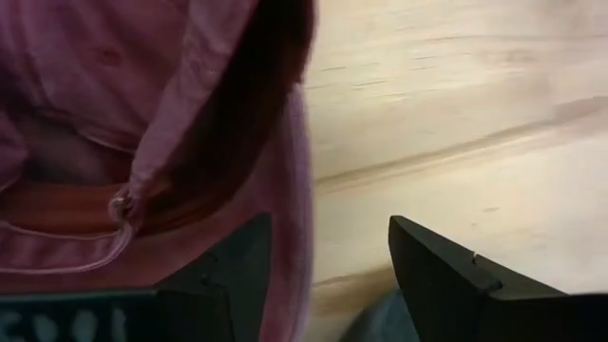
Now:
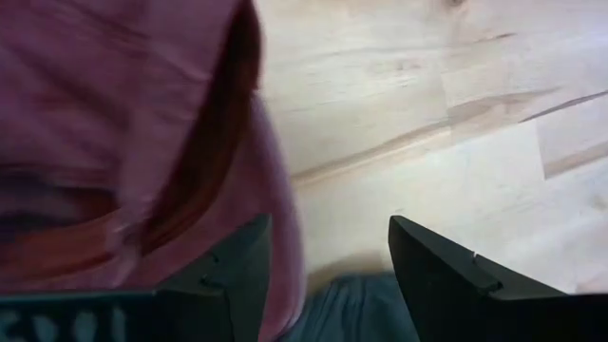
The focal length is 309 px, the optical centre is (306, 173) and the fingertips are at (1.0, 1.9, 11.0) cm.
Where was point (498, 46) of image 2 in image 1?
out of view
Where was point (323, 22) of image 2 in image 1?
[440, 3]
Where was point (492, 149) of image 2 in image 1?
[595, 154]
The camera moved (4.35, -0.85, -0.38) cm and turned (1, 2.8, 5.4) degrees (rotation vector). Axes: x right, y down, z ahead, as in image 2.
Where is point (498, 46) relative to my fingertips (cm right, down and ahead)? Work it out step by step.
Match in image 1: out of view, so can't triangulate
Depth: about 18.9 cm
Right of the camera: about 11.9 cm
Down from the camera: about -7.9 cm
From the fingertips = (right, down, depth) - fingertips = (11.9, -7.9, 18.9) - (1.0, 1.9, 11.0) = (10.9, -9.8, 7.9) cm
Between the fingers? no
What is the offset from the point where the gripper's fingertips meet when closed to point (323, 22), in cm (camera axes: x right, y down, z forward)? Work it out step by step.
Match in image 1: (440, 3)
Lens distortion: small
Corrected for the turn = (440, 3) rotated by (-1, -2.8, -5.4) degrees = (406, 2)
Parallax in x = 406 - 323 = 83 px
Pixels from centre = 406 - 306 = 100 px
Depth = (focal length * move right - pixels from centre * move ahead) / parallax = (309 * 4.35 - 100 * (-0.38)) / 83 = (1344.15 - (-38)) / 83 = 1382.15 / 83 = 16.7 cm
Right of the camera = (x - centre x) * depth / focal length = (323 - 306) * 16.7 / 309 = 0.9 cm
Down from the camera = (y - centre y) * depth / focal length = (22 - 173) * 16.7 / 309 = -8.2 cm
From the fingertips = (right, down, depth) - fingertips = (0.9, -8.2, 16.7) - (1.0, 1.9, 11.0) = (-0.1, -10.1, 5.7) cm
Between the fingers? no
